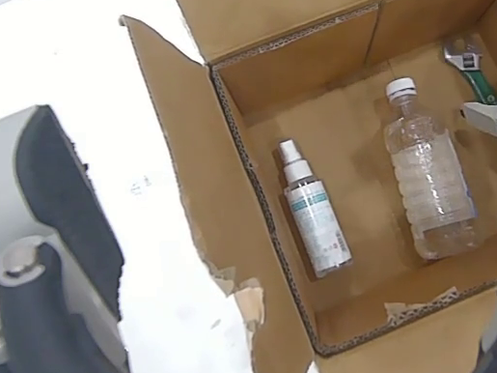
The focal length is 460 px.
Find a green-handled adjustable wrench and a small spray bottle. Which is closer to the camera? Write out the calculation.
Green-handled adjustable wrench: pixel (460, 54), depth ≈ 52.4 cm
Small spray bottle: pixel (315, 217), depth ≈ 45.7 cm
Compare the depths: 45.7 < 52.4
Closer: small spray bottle
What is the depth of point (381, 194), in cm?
49.7
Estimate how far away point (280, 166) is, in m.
0.505
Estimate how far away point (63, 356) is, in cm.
6.9
